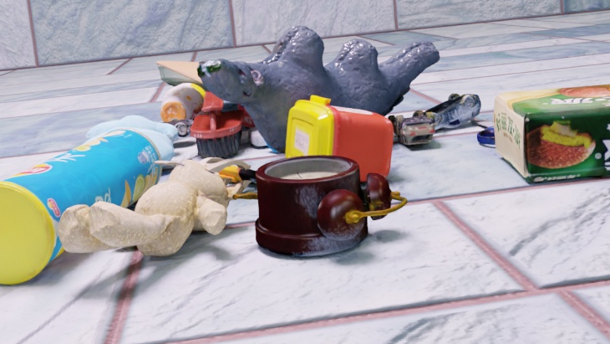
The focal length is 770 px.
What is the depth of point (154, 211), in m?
0.517
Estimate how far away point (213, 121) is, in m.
0.893
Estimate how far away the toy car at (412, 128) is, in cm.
86.1
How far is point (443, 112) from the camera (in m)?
0.911
